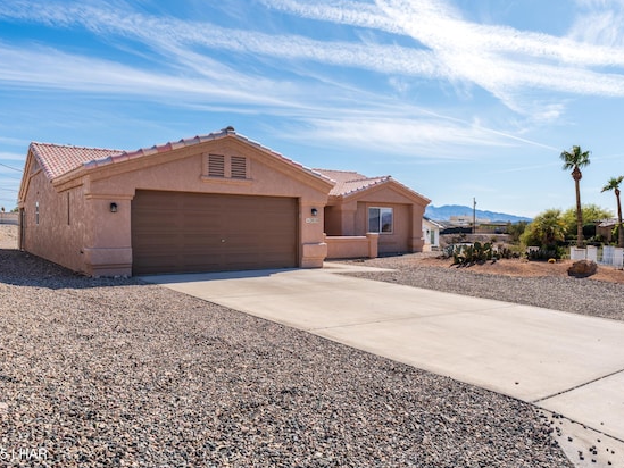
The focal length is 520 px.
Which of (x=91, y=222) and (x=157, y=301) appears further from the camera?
(x=91, y=222)

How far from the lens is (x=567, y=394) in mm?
5069

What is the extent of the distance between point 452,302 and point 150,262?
8.84 metres

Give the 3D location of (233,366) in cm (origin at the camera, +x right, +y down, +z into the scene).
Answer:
(-86, 146, 574)

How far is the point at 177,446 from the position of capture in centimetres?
375

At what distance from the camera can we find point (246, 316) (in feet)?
29.1

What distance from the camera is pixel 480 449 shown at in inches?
153

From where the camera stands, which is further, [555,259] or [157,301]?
[555,259]

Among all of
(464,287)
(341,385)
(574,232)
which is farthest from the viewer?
(574,232)

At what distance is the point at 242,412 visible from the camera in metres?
4.41

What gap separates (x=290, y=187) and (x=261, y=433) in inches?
542

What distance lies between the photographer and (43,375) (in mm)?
4926

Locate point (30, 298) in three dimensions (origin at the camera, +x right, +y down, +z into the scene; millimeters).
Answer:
(-4845, 1105, 9071)

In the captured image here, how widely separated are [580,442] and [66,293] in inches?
388

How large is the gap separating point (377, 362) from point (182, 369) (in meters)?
2.21

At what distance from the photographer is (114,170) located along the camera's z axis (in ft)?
46.7

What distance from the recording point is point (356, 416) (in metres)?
4.42

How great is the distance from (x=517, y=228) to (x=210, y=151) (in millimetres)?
34621

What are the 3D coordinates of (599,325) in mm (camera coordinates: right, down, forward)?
(4852, 1544, 8566)

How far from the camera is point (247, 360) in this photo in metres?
5.99

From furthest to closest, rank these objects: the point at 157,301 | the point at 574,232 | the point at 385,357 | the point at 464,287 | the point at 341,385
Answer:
the point at 574,232, the point at 464,287, the point at 157,301, the point at 385,357, the point at 341,385

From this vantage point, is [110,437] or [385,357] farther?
[385,357]

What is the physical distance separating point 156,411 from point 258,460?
1.16 m
